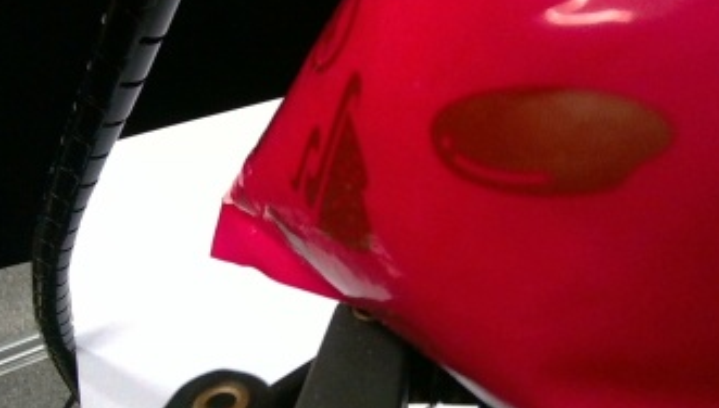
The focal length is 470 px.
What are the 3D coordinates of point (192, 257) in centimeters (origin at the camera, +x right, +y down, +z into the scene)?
(-9.1, 2.9, 26.0)

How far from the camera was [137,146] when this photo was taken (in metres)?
0.362

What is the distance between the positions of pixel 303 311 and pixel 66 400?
993 mm

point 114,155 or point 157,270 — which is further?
point 114,155

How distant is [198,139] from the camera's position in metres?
0.364

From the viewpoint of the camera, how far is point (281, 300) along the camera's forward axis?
0.756 feet

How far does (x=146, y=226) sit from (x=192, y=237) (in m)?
0.033

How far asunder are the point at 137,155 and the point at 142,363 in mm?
192

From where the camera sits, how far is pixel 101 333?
223 millimetres

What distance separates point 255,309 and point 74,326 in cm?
8.5

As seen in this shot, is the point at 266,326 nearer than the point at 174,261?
Yes

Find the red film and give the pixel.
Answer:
(587,207)

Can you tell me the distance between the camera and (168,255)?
0.861 feet

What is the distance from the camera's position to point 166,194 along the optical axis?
1.015ft

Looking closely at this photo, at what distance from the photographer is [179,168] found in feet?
1.095

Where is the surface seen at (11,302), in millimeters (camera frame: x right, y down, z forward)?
(-860, 244, 1194)

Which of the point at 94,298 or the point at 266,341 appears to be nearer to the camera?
the point at 266,341

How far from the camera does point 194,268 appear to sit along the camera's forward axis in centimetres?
25.3
